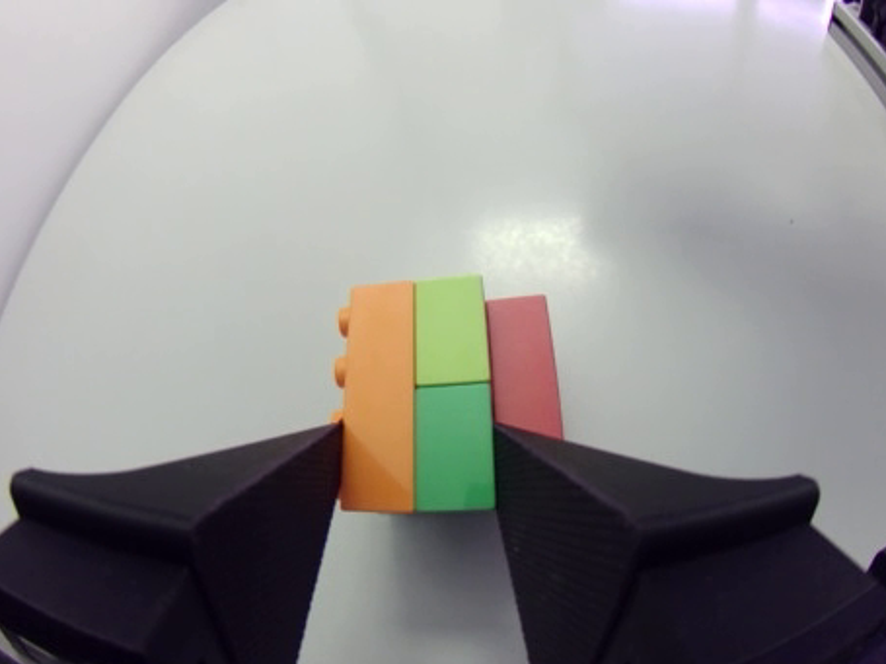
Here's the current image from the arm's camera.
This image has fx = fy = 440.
1. From this vantage point, how far off is the green brick at <456, 487>? Use cm. Just the number.
9.4
2. What distance is there between the green brick at <456, 487> and the orange brick at <378, 320>? Use cm. Just the number.
4.6
3. What's the actual width across the orange brick at <378, 320>? Use cm. Just the number.
1.7
4. What depth would a depth sensor at the camera report for the orange brick at <378, 320>? Use cm. Just the number.
11.4
